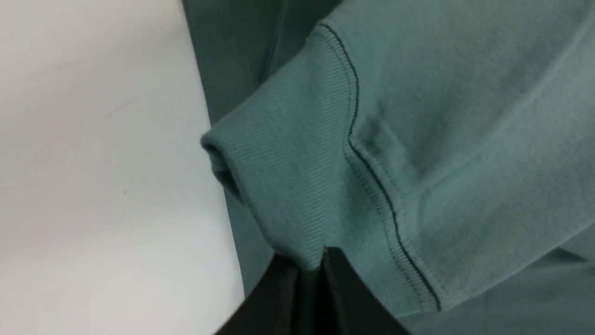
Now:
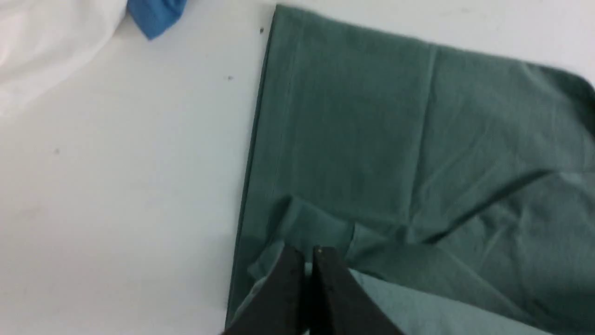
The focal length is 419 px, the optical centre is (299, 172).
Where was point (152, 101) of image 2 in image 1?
out of view
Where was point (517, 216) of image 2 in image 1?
out of view
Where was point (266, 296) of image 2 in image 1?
on the gripper
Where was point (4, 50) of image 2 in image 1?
out of view
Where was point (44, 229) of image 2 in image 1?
out of view
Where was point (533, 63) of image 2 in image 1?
out of view
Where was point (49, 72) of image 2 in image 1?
out of view
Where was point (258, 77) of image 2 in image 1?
out of view
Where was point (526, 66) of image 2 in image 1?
out of view
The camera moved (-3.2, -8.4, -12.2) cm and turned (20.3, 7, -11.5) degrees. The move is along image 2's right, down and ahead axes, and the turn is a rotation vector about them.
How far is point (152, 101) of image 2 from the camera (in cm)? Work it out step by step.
Match in image 1: out of view, so can't triangulate
Depth by eye ≈ 34.0 cm
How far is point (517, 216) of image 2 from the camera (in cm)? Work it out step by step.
Match in image 1: out of view, so can't triangulate
Depth by eye ≈ 35.6 cm
